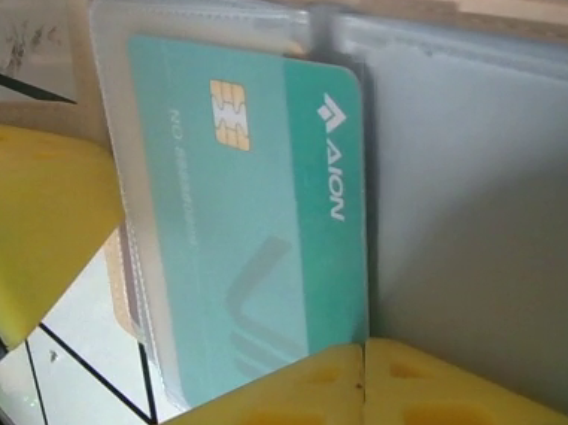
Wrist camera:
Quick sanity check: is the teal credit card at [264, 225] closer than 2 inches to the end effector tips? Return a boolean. true
